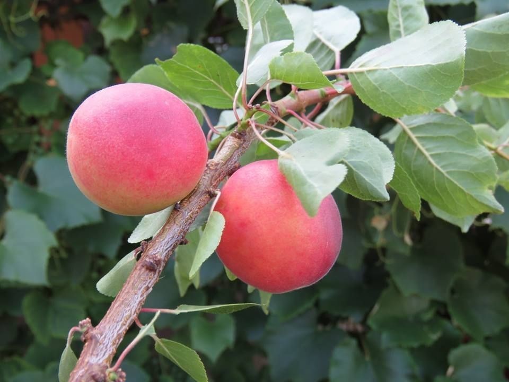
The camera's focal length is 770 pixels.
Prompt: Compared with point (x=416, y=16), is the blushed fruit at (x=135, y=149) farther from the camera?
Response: No.

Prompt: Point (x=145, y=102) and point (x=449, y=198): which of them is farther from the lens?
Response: Point (x=449, y=198), I'd say.

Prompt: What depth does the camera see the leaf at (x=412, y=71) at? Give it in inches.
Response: About 11.2 inches.

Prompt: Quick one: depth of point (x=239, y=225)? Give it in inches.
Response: About 11.6 inches.

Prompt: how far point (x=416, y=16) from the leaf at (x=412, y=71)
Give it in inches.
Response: Looks like 3.4 inches.

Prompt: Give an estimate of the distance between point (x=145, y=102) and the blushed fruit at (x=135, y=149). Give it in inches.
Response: About 0.7 inches, straight-line.

